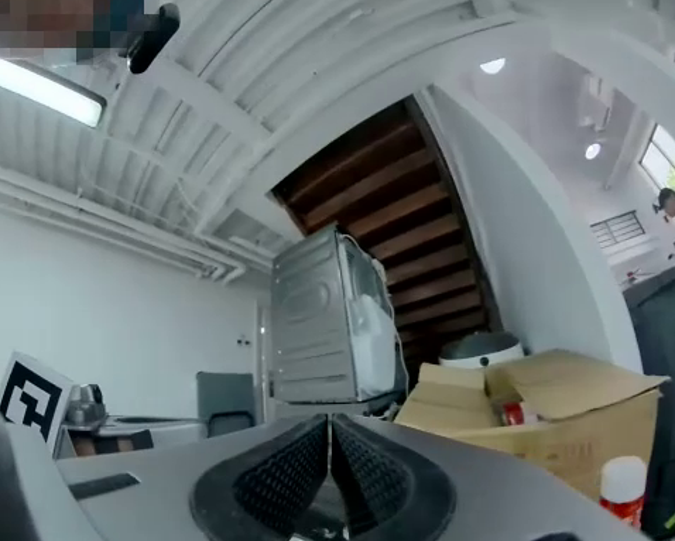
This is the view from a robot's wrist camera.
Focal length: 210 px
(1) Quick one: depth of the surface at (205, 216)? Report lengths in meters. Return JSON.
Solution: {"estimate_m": 1.607}
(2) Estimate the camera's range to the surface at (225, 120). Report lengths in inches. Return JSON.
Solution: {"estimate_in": 45.2}
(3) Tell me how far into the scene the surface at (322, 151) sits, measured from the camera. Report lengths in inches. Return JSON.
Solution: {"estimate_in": 66.1}
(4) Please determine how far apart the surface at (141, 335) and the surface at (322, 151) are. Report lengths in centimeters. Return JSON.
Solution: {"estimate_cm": 224.9}
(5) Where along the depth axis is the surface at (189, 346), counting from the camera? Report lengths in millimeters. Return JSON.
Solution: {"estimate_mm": 1796}
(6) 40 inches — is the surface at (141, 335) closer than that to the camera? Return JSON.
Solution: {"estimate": false}
